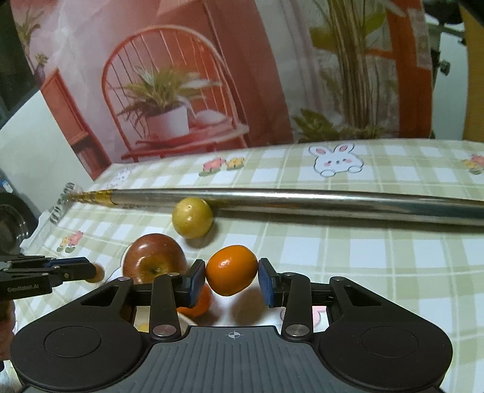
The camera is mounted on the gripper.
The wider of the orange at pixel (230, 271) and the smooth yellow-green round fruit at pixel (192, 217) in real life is the smooth yellow-green round fruit.
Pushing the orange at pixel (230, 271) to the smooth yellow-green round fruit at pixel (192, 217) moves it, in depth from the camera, farther
